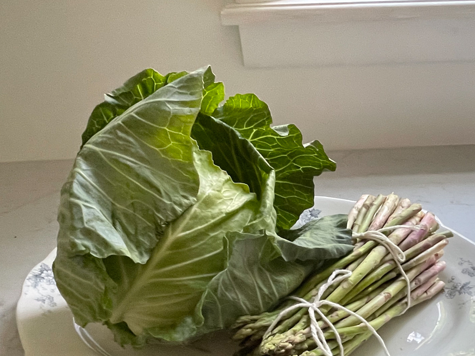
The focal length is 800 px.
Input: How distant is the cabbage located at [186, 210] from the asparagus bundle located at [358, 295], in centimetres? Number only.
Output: 16.3
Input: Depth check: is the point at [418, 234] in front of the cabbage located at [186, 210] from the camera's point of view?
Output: Nope
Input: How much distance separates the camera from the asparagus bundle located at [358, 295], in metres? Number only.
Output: 0.660
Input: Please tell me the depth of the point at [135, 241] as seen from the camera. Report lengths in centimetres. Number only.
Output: 57.2
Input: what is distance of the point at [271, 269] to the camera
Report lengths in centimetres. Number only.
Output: 62.4
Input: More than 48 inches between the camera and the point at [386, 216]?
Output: Nope
